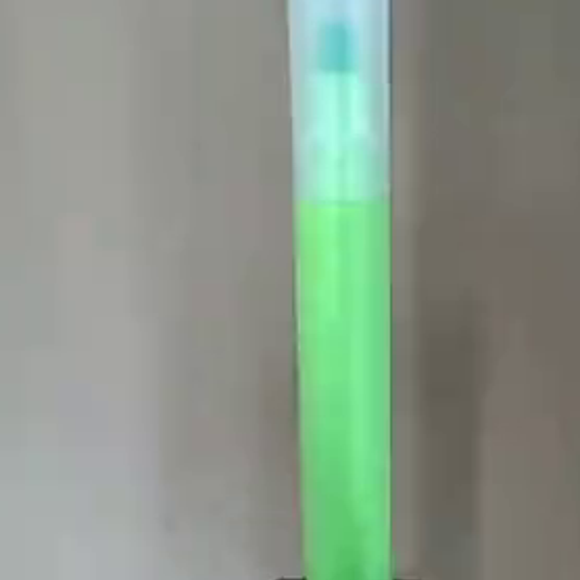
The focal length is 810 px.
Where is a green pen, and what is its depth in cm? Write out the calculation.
Pixel: (345, 330)
Edges: (297, 340), (389, 339)
Span in the image = √((389 − 297)² + (340 − 339)²) = 92 px
Actual span ≈ 1.5 cm
Distance from the camera = focal length × actual span / span in the image = 810 × 1.5 / 92 = 13.2 cm
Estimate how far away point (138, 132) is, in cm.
21.9
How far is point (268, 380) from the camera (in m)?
0.228
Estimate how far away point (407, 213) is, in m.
0.222
